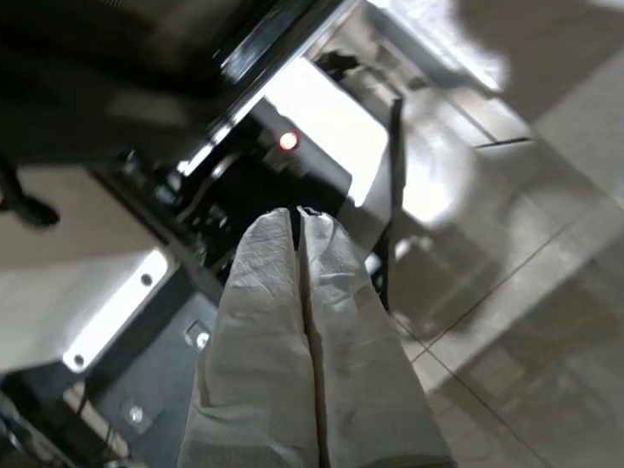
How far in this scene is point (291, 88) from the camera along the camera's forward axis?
3.098 ft

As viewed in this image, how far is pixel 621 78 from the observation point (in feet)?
1.033

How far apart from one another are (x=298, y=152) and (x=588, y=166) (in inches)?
26.43

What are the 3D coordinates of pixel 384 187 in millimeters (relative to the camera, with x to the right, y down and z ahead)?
(117, -77, 951)

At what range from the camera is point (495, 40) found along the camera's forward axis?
0.325 m

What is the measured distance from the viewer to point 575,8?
314 millimetres

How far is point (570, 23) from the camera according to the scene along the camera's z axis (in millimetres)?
316

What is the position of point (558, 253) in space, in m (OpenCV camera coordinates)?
(0.449, 0.038, 1.074)

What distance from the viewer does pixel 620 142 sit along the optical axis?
0.320 m

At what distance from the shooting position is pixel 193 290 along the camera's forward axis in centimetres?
36.1

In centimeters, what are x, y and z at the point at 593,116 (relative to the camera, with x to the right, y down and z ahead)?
(15.1, -6.3, 32.0)

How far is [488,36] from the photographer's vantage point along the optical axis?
12.80 inches

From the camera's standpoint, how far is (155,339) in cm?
37.5

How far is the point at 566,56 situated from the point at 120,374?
0.349m
